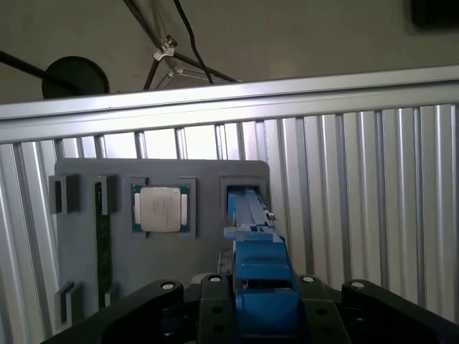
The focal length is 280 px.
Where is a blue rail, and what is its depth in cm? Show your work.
Pixel: (263, 274)
Endpoints: (234, 266), (288, 258)
Size in the image = √((288 - 234)² + (266 - 258)²) = 55 px
True size ≈ 2.0 cm
Distance = focal length × true size / size in the image = 280 × 2.0 / 55 = 10.2 cm
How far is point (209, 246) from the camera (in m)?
0.278
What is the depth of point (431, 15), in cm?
105.1
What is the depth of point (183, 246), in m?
0.278
